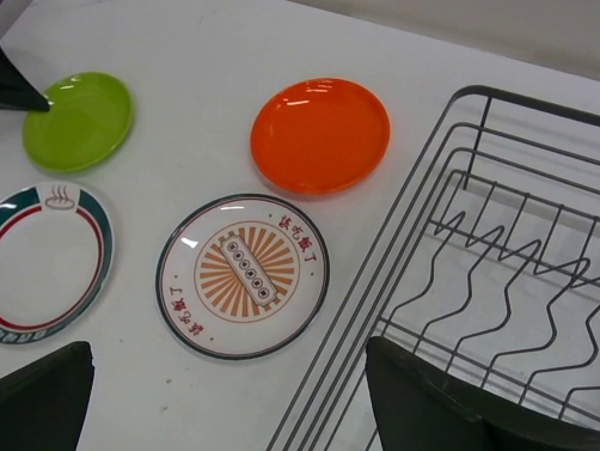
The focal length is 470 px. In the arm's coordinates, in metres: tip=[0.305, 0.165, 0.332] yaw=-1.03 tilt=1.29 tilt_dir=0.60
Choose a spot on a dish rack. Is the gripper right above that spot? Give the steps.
Dish rack: at (490, 273)
Where the gripper would land: (306, 441)
Error right in the image: about 0.181 m
Error up in the image: about 0.146 m
Image right, in the arm's axes = (cos(yaw), sin(yaw)) = (cos(-1.03), sin(-1.03)) = (0.515, -0.857)
Image up, in the arm's axes = (-sin(yaw), cos(yaw)) = (0.857, 0.515)
Move = error right * image right + error up * image up = 0.181 * (0.515, -0.857) + 0.146 * (0.857, 0.515) = (0.218, -0.080) m
Goal = tip + move = (0.305, 0.165) + (0.218, -0.080) = (0.523, 0.085) m
Distance to move = sqrt(0.218^2 + (-0.080)^2) = 0.232 m
Lined up (within 0.02 m)? 0.232 >= 0.02, so no
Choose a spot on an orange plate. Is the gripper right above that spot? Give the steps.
Orange plate: at (320, 134)
Where the gripper would land: (306, 441)
Error right in the image: about 0.035 m
Error up in the image: about 0.325 m
Image right, in the arm's axes = (cos(yaw), sin(yaw)) = (cos(-1.03), sin(-1.03)) = (0.515, -0.857)
Image up, in the arm's axes = (-sin(yaw), cos(yaw)) = (0.857, 0.515)
Move = error right * image right + error up * image up = 0.035 * (0.515, -0.857) + 0.325 * (0.857, 0.515) = (0.297, 0.137) m
Goal = tip + move = (0.305, 0.165) + (0.297, 0.137) = (0.602, 0.302) m
Distance to move = sqrt(0.297^2 + 0.137^2) = 0.327 m
Lined up (within 0.02 m)? 0.327 >= 0.02, so no
